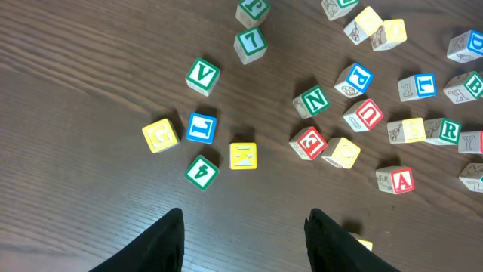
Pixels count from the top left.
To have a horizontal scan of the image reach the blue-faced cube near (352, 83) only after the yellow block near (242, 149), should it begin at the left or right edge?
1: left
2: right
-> 1
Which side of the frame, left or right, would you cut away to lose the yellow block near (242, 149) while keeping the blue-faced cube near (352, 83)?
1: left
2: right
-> 1
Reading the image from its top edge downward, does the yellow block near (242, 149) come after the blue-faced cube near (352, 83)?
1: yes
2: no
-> 1
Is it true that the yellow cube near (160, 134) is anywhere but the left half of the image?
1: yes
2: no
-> 2
